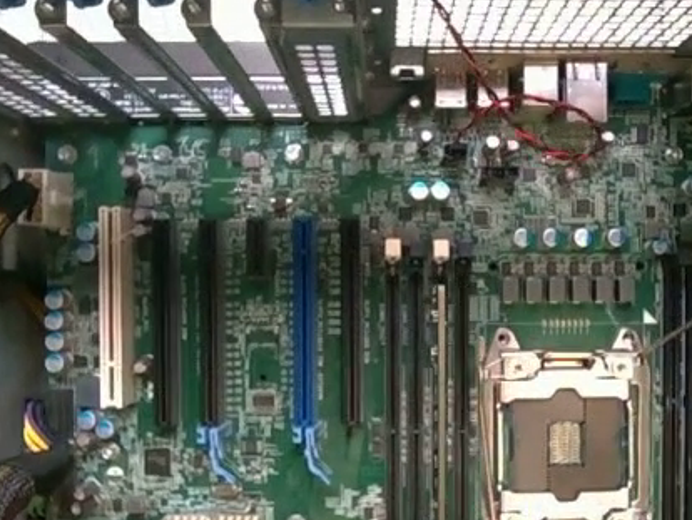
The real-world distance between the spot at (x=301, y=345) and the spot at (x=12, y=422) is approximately 0.126 meters.
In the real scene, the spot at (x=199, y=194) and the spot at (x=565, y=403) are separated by 0.190 meters, point to point.
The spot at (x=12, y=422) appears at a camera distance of 0.284 meters.
